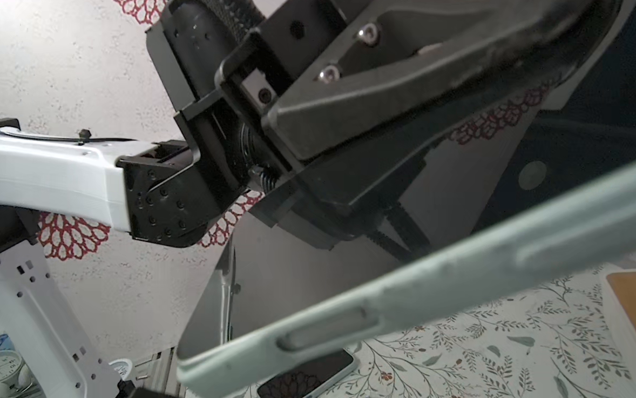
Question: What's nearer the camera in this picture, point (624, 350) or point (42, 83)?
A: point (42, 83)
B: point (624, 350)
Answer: B: point (624, 350)

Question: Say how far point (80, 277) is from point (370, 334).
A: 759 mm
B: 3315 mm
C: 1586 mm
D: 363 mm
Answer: A: 759 mm

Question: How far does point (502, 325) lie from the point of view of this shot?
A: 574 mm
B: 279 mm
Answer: A: 574 mm

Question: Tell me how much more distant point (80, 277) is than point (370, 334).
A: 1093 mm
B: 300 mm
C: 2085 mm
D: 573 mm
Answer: D: 573 mm

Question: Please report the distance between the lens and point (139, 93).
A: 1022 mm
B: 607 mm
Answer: B: 607 mm

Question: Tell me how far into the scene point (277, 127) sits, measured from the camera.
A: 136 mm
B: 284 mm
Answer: A: 136 mm

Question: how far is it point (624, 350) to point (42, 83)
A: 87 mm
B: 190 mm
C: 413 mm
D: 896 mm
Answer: D: 896 mm

